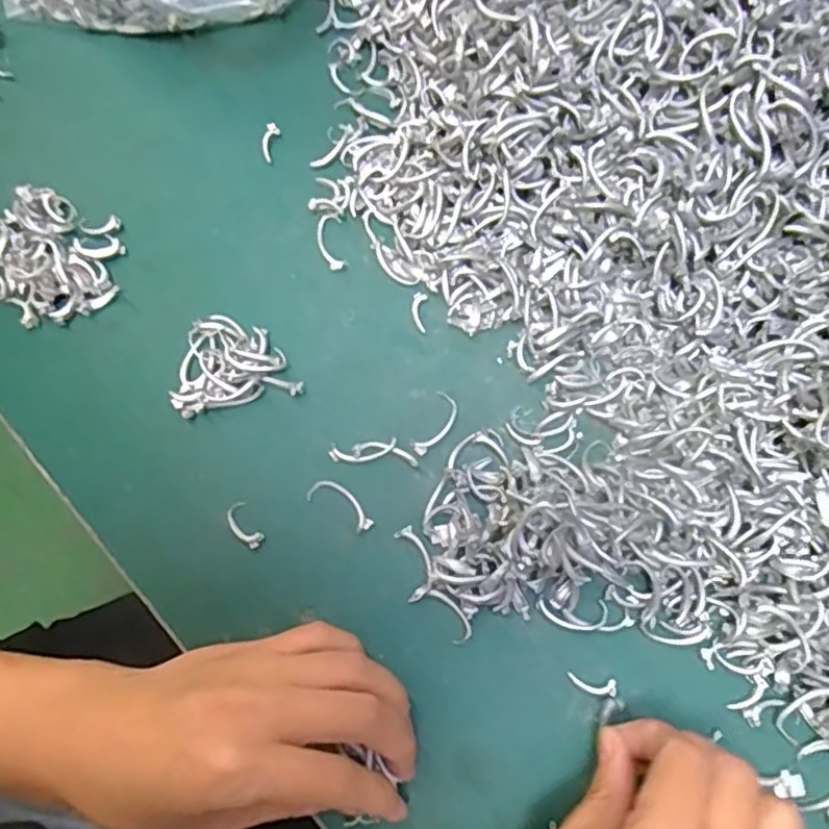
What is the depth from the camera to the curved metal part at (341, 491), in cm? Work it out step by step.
Opposite edges: (312, 485), (374, 525)
Real size across the view ≈ 3.3 cm
Apparent size = √((374 - 312)² + (525 - 485)²) = 74 px
Focal length ≈ 690 px
Depth = focal length × real size / apparent size = 690 × 3.3 / 74 = 30.8 cm
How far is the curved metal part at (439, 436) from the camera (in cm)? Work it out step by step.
Opposite edges: (450, 396), (421, 457)
Real size across the view ≈ 3.1 cm
Apparent size = √((450 - 421)² + (457 - 396)²) = 68 px
Depth = focal length × real size / apparent size = 690 × 3.1 / 68 = 31.5 cm
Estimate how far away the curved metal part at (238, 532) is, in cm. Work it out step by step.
Opposite edges: (230, 506), (257, 549)
Real size across the view ≈ 2.3 cm
Apparent size = √((257 - 230)² + (549 - 506)²) = 51 px
Depth = focal length × real size / apparent size = 690 × 2.3 / 51 = 31.1 cm
